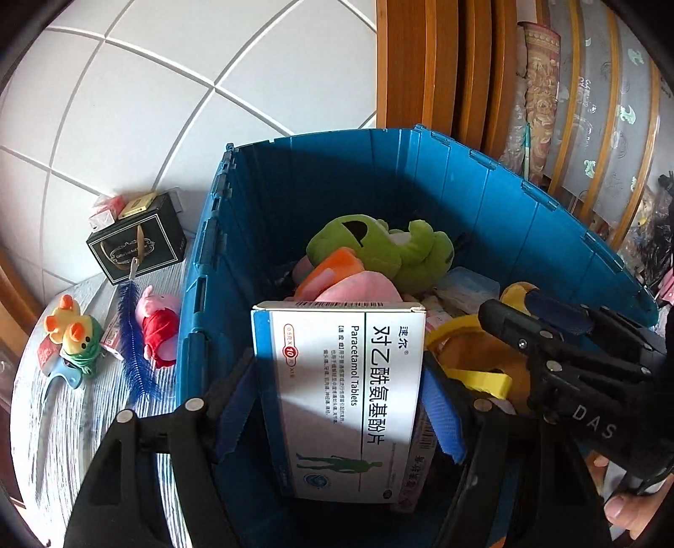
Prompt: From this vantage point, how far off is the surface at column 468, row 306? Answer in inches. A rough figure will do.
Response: 13 inches

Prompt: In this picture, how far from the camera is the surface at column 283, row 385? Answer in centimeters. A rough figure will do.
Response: 10 centimeters

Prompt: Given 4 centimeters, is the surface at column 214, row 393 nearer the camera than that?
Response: Nope

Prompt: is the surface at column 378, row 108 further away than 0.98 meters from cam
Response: Nope

